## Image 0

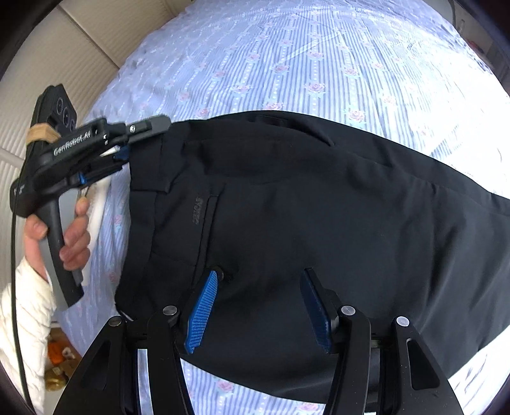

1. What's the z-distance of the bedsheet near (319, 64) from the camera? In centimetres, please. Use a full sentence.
From the viewpoint of this photo, the bedsheet near (319, 64) is 21.9 centimeters away.
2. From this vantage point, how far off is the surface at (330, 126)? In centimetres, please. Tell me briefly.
The surface at (330, 126) sits 18.6 centimeters from the camera.
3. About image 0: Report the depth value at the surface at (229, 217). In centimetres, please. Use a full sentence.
The estimated depth of the surface at (229, 217) from the camera is 17.9 centimeters.
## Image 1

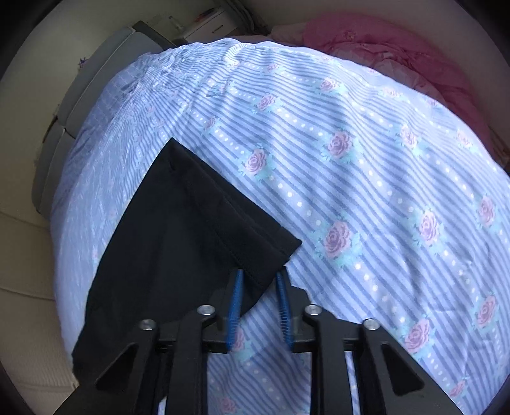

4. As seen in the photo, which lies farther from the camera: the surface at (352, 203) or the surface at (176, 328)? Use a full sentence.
Of the surface at (352, 203) and the surface at (176, 328), the one with the larger depth is the surface at (352, 203).
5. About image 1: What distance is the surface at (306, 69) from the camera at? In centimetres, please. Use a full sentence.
From the lens, the surface at (306, 69) is about 16.9 centimeters away.
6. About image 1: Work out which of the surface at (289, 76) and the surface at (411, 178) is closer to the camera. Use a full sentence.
Of the two, the surface at (289, 76) and the surface at (411, 178), the one nearest the camera is the surface at (411, 178).
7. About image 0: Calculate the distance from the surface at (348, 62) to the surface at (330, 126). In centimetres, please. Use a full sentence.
A straight line from the surface at (348, 62) to the surface at (330, 126) would be 16.1 centimeters long.
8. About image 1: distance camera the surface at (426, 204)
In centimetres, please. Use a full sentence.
The distance between the lens and the surface at (426, 204) is 9.7 centimeters.
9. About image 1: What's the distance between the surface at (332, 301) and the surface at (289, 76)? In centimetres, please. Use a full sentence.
A string stretched from the surface at (332, 301) to the surface at (289, 76) would measure 22.0 centimeters.
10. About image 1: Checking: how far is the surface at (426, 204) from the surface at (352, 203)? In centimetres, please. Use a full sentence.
A string stretched from the surface at (426, 204) to the surface at (352, 203) would measure 5.7 centimeters.
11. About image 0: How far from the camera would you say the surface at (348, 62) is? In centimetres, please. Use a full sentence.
Seen from the camera, the surface at (348, 62) lies at a depth of 21.2 centimeters.
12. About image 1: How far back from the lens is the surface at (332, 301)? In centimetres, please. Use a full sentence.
The distance between the camera and the surface at (332, 301) comes out to 10.9 centimeters.
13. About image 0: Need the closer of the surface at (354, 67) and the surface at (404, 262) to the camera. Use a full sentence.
In the comparison between the surface at (354, 67) and the surface at (404, 262), the closer to the camera is the surface at (404, 262).
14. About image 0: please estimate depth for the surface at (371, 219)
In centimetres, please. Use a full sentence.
The distance between the camera and the surface at (371, 219) comes out to 15.3 centimeters.
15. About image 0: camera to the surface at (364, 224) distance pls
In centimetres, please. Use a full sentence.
In camera coordinates, the surface at (364, 224) has a depth of 15.3 centimeters.
